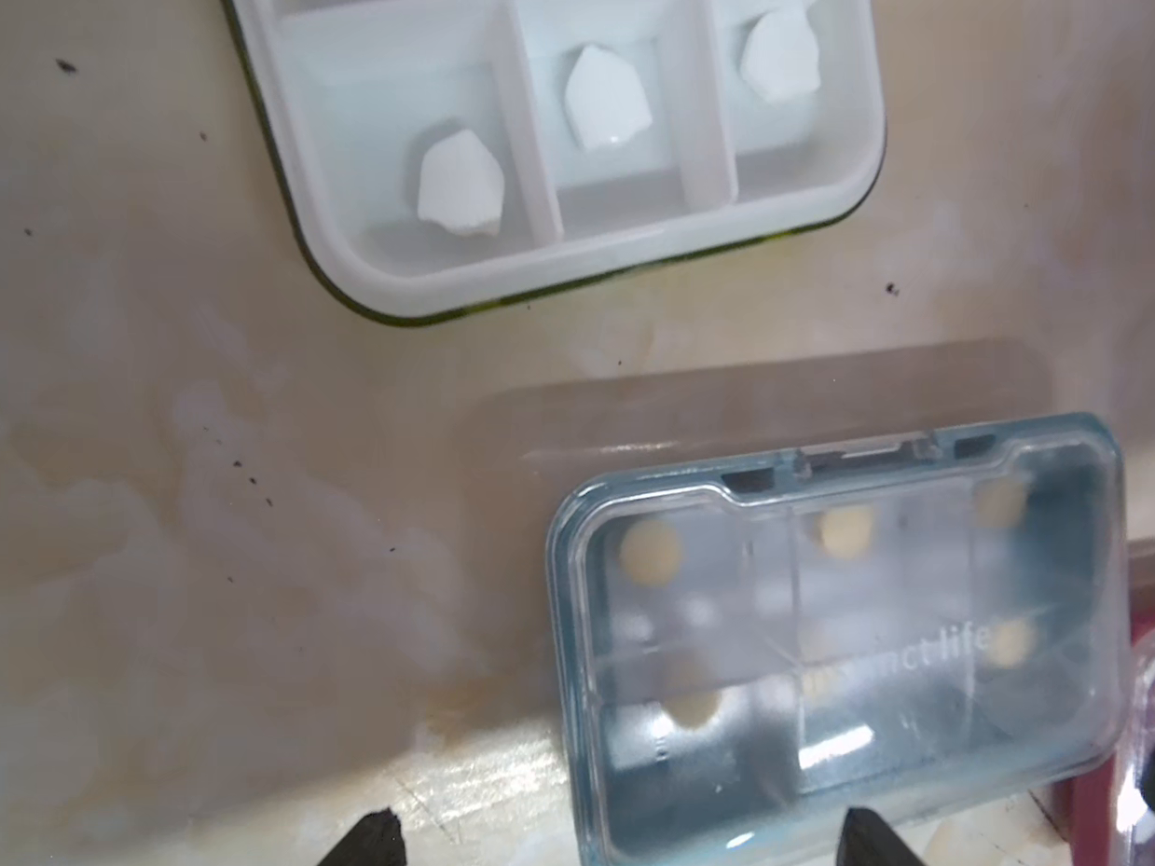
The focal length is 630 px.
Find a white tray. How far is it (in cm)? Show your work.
Location: (561, 125)
Opposite edges: (269, 142), (883, 142)
Size in pixels = 883 - 269 = 614 px
Actual size ≈ 9.4 cm
Distance = focal length · actual size / size in pixels = 630 · 9.4 / 614 = 9.6 cm
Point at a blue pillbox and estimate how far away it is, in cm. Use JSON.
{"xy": [834, 639], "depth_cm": 12.1}
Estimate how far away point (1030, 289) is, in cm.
13.5
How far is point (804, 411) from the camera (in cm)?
12.5
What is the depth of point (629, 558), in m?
0.107
